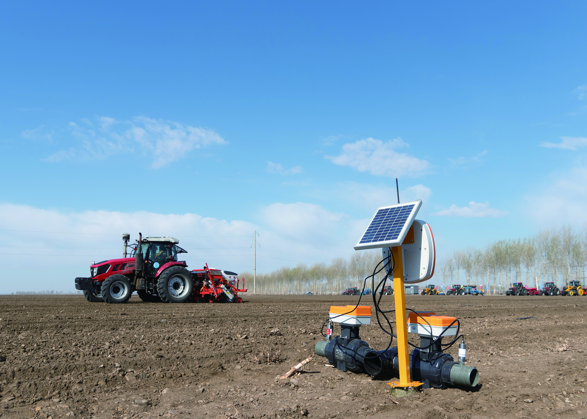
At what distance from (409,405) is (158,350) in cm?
406

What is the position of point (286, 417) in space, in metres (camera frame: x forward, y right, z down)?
(4.07, -0.07, 2.04)

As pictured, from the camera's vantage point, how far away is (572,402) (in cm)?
445

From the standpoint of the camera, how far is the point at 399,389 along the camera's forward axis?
484cm

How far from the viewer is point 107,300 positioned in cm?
1536

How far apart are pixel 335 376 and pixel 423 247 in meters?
2.24

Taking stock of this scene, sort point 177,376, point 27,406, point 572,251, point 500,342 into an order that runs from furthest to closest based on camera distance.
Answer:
point 572,251
point 500,342
point 177,376
point 27,406

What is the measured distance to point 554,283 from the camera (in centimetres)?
4934

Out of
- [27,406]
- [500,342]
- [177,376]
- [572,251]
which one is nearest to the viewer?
[27,406]

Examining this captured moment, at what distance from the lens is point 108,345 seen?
6736 mm

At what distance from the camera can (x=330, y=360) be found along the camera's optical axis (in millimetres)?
6128

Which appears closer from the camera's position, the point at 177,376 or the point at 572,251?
the point at 177,376

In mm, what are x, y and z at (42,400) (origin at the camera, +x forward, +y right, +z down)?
(4538, -2742, 2093)

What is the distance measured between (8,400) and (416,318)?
4678mm

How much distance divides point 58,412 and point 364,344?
370 centimetres

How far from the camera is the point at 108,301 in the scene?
15.4 meters

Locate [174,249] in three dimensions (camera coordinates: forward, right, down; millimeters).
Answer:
(17210, -4861, 1681)

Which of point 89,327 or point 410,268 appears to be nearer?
point 410,268

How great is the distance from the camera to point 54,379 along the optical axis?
5.06 meters

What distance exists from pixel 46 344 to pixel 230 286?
1150cm

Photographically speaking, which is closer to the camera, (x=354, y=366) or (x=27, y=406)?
(x=27, y=406)

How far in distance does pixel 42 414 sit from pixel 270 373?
2795 millimetres

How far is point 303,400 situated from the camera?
183 inches
